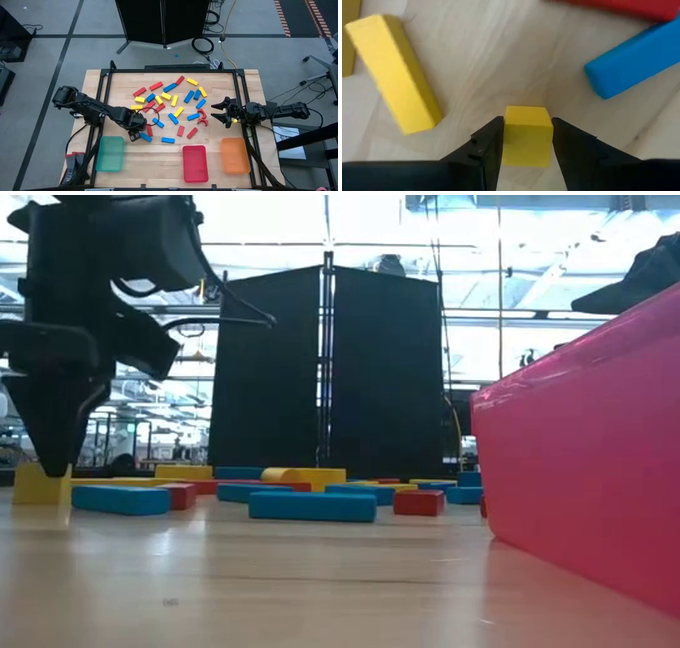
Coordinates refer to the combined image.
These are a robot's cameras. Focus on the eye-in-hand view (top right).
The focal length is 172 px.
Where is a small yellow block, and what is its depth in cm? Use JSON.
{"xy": [526, 134], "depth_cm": 10.2}
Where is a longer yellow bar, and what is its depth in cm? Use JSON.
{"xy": [395, 72], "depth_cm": 10.8}
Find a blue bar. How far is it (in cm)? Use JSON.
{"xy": [634, 60], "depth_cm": 10.2}
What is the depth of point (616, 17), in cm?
10.8
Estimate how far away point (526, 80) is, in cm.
12.3
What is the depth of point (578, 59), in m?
0.12
